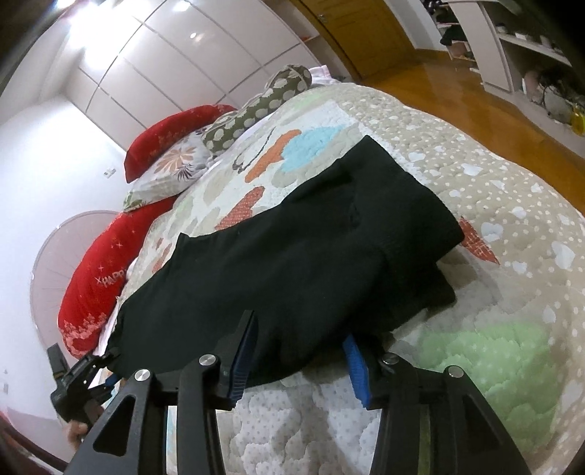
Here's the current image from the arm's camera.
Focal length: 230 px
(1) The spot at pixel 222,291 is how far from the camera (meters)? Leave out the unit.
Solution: 0.184
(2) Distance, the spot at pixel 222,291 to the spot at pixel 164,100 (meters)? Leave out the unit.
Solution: 2.394
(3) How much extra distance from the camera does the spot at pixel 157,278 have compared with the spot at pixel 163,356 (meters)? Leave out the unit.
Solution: 0.116
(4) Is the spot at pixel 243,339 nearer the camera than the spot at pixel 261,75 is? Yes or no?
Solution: Yes.
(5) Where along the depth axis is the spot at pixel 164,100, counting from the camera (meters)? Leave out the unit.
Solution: 1.517
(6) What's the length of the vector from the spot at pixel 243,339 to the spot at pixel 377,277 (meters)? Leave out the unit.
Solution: 0.062
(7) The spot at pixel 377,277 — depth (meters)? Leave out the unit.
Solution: 0.092
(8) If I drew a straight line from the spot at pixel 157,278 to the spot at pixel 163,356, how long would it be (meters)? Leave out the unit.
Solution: 0.159
